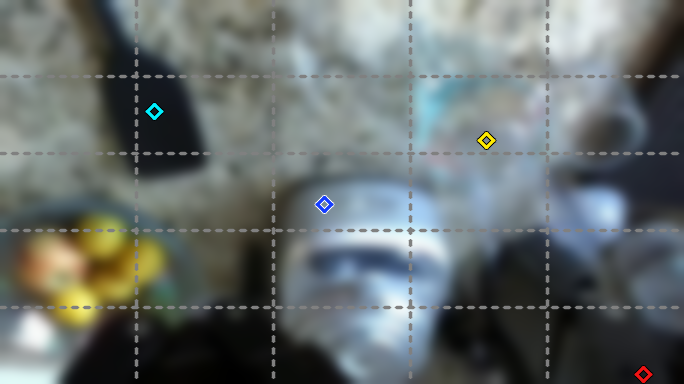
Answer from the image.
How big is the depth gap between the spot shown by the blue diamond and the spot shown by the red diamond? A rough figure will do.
59 centimetres
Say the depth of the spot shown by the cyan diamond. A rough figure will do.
64 centimetres
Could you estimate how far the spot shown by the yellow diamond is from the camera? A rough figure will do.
71 centimetres
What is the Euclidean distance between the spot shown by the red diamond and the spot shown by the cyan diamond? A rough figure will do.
61 centimetres
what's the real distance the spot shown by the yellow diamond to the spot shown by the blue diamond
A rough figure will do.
20 centimetres
